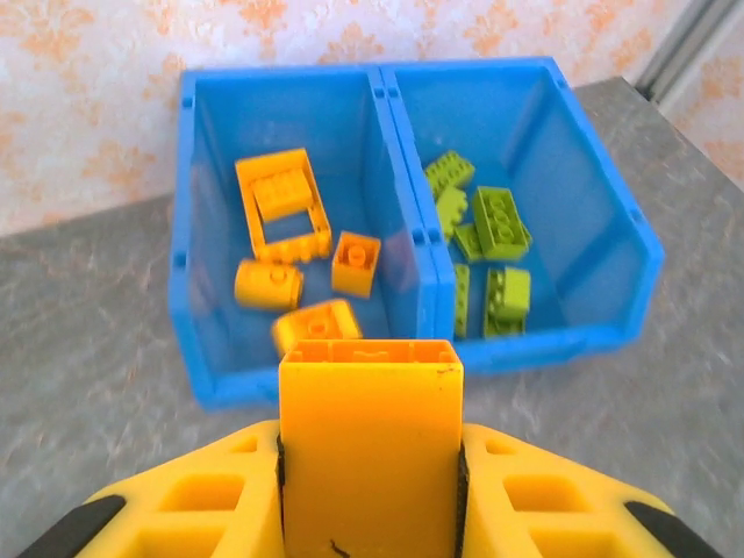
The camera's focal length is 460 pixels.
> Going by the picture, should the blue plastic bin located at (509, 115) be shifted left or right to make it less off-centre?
left
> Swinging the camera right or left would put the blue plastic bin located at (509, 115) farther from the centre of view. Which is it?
left
